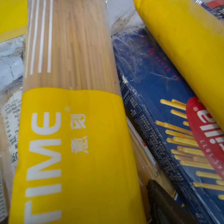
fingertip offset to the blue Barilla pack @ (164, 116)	right: 5.5 cm, then up: 4.2 cm, then forward: 3.1 cm
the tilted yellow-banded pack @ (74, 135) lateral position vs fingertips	left: 1.3 cm
